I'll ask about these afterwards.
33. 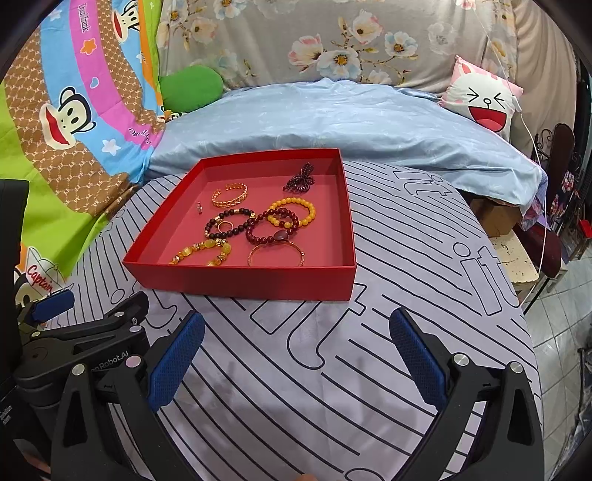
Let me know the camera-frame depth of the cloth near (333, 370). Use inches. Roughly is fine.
6 in.

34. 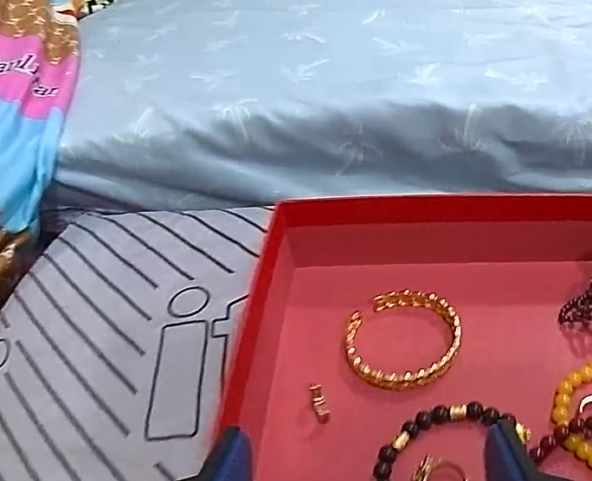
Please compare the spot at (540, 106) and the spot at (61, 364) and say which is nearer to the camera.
The spot at (61, 364).

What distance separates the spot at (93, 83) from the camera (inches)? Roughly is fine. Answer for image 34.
21 in.

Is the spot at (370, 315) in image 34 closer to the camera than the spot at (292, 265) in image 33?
No.

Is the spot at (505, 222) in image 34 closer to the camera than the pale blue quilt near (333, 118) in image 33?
Yes.

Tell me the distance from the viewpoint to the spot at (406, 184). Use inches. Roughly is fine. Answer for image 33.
13 in.

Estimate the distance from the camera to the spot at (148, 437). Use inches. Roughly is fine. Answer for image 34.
10 in.

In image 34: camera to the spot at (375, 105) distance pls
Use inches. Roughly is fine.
15 in.

